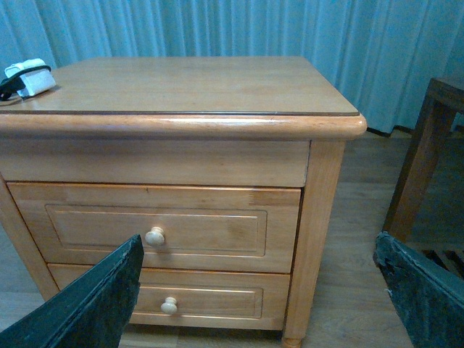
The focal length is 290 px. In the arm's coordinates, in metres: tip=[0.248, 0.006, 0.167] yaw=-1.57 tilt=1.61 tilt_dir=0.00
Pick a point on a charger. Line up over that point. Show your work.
Charger: pixel (30, 78)
Where the gripper would land: (254, 300)
Error right in the image ≈ -0.240 m
Error up in the image ≈ 0.266 m
Image right, in the arm's axes = (cos(yaw), sin(yaw)) = (cos(-1.57), sin(-1.57)) = (0.001, -1.000)
Image up, in the arm's axes = (-sin(yaw), cos(yaw)) = (1.000, 0.001)
Move = error right * image right + error up * image up = -0.240 * (0.001, -1.000) + 0.266 * (1.000, 0.001) = (0.266, 0.240) m
New position = tip + move = (0.248, 0.006) + (0.266, 0.240) = (0.514, 0.246) m
Distance to move = sqrt(0.266^2 + 0.240^2) = 0.358 m
Lined up to begin with (within 0.02 m)? 0.358 >= 0.02, so no
